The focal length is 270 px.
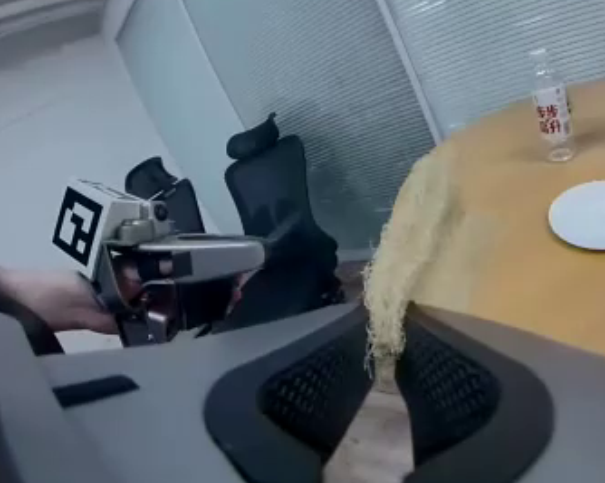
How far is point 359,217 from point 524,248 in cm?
131.8

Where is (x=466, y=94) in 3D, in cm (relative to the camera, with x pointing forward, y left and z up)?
(81.4, -61.1, 55.5)

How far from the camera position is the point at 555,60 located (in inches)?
20.81

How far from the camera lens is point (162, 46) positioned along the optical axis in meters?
1.658

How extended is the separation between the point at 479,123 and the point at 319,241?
0.812 metres

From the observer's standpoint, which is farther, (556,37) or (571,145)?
(556,37)

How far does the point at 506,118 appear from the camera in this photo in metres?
0.650

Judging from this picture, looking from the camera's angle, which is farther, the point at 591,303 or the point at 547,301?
the point at 547,301

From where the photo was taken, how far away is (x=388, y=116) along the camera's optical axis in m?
1.096

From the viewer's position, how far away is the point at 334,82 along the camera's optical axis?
3.729 ft

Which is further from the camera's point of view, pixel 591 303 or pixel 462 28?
pixel 462 28

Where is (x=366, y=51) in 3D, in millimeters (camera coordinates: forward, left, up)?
(949, -230, 793)

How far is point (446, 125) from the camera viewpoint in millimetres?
944

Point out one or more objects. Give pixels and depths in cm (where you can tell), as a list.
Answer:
- water bottle (551,125)
- plate (604,216): 23.2 cm

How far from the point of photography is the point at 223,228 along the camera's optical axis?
103.46 inches

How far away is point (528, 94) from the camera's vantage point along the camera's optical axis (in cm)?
66.6

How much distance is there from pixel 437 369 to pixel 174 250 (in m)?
0.209

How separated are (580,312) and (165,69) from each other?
8.028 ft
